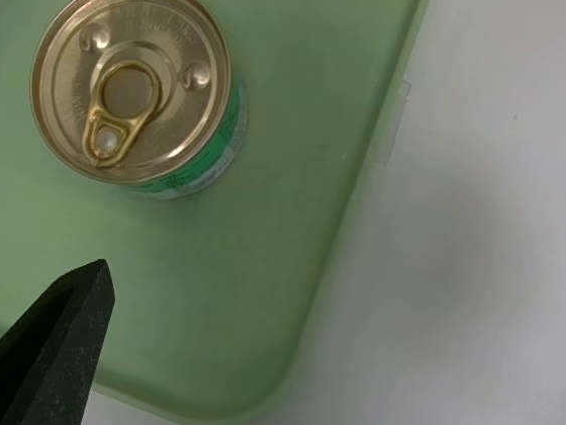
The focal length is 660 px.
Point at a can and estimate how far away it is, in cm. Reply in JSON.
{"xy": [138, 92], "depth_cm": 20.7}
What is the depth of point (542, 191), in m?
0.226
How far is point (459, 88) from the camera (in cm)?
23.1
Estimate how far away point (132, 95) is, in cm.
20.7
